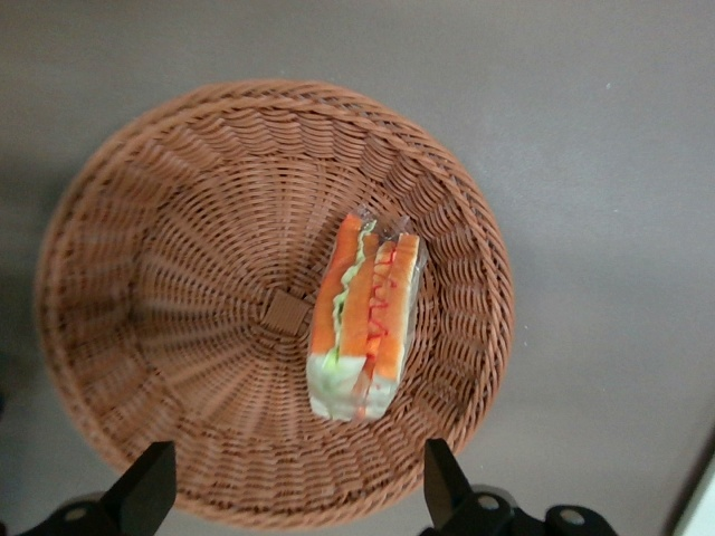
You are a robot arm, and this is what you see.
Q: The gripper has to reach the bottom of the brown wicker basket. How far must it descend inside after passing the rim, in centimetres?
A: ~4 cm.
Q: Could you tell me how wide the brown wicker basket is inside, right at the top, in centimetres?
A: ~27 cm.
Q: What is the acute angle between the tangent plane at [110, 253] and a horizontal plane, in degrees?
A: ~58 degrees.
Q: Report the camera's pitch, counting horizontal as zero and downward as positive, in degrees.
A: ~78 degrees.
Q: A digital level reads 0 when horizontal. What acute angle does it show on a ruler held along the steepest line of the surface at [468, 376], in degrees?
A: ~66 degrees.
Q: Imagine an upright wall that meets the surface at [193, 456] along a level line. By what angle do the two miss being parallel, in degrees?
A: ~40 degrees.
